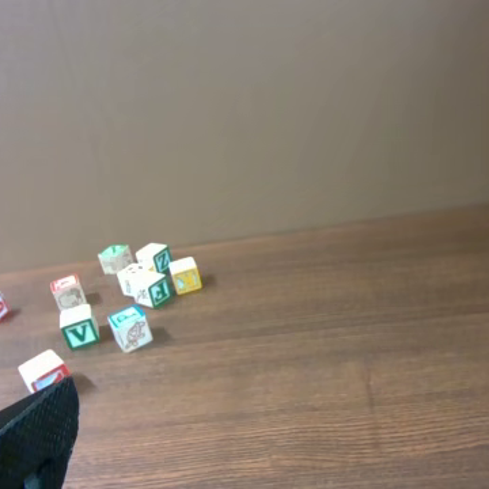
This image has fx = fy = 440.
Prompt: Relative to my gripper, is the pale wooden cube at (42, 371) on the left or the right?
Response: Relative to the end effector, the pale wooden cube at (42, 371) falls on the left.

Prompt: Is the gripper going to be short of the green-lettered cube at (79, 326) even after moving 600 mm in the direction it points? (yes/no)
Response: no

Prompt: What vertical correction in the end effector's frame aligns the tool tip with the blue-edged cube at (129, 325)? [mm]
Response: The gripper's vertical error to the blue-edged cube at (129, 325), expressed in its own frame, is 172 mm down.

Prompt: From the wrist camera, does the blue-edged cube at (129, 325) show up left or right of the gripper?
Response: In this image, the blue-edged cube at (129, 325) sits on the gripper's left.

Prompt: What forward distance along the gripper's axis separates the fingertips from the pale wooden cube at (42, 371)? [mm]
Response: The axial distance from the jaws to the pale wooden cube at (42, 371) is 215 mm.

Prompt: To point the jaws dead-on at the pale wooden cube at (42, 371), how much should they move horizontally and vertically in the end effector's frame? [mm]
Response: To center the pale wooden cube at (42, 371) on the tool axis, the gripper moves 208 mm to the left and 178 mm down.

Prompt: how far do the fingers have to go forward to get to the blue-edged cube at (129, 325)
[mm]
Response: Only counting the approach direction, the blue-edged cube at (129, 325) is forward of the fingertip plane by 273 mm.

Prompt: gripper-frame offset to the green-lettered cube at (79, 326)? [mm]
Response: In the gripper frame, the offset from the fingertips to the green-lettered cube at (79, 326) is 211 mm to the left, 185 mm down and 288 mm forward.

